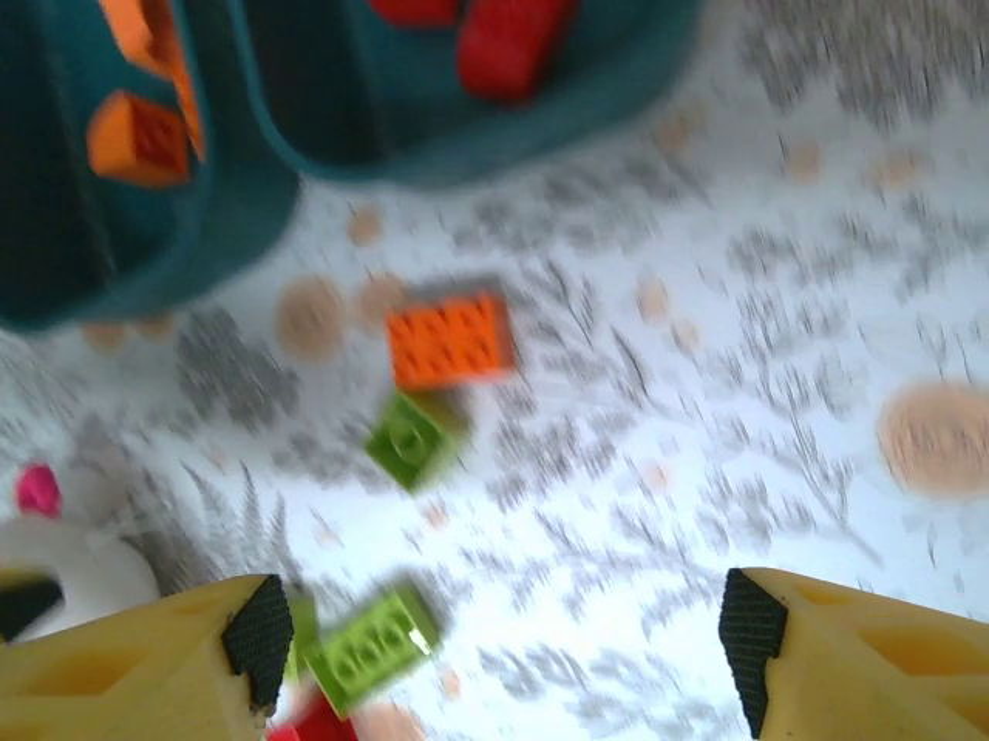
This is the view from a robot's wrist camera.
| the plain lime green brick seen at (418,436) grasp width | 37 mm |
